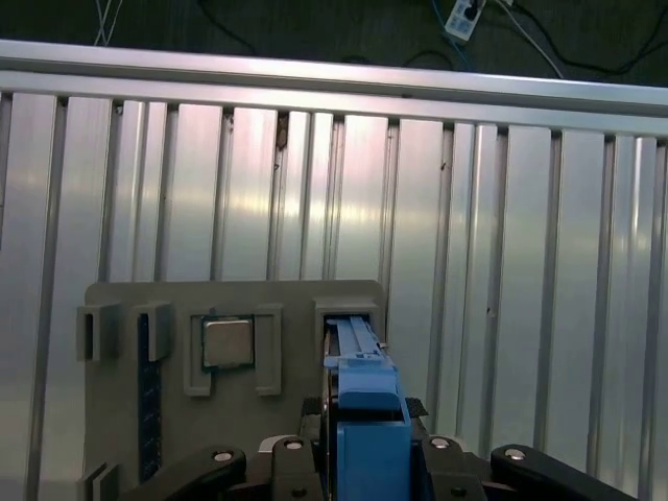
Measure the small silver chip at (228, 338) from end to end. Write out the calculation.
Actual span ≈ 3.3 cm
Edges: (228, 318), (228, 367)
Span in the image = 367 − 318 = 49 px
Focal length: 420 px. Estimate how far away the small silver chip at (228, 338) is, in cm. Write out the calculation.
Distance = focal length × actual span / span in the image = 420 × 3.3 / 49 = 28.3 cm
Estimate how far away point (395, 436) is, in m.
0.122
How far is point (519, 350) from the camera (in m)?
0.297
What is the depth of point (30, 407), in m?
0.289
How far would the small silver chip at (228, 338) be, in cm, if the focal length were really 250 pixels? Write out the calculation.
Distance = focal length × actual span / span in the image = 250 × 3.3 / 49 = 16.8 cm
